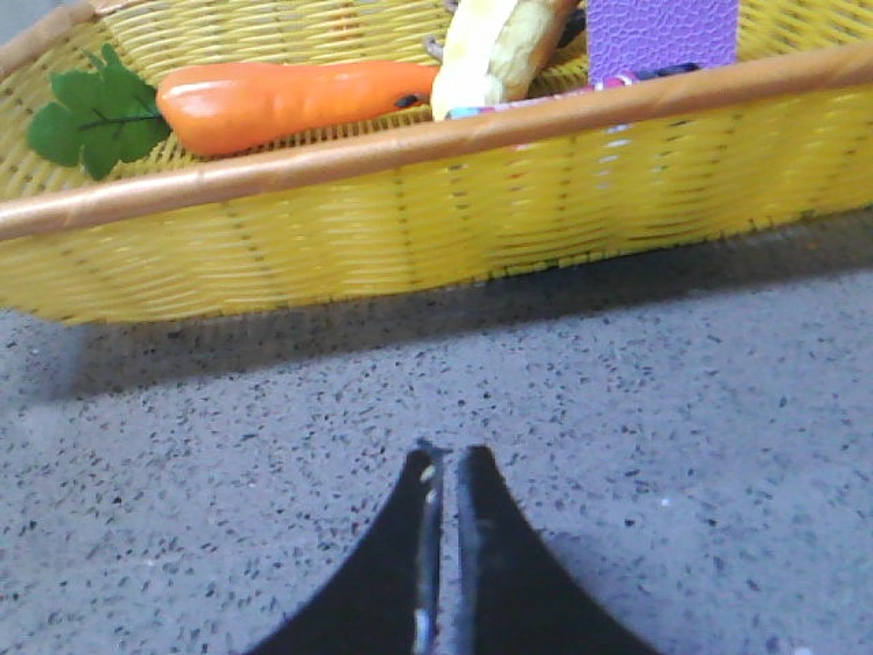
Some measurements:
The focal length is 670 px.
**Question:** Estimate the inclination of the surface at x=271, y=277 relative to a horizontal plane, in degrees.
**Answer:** 63

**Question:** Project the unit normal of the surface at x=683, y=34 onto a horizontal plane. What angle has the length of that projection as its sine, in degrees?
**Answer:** 88

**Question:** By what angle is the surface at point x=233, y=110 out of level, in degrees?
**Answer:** 71

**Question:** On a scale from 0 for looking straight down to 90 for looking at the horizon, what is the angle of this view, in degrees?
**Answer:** 51

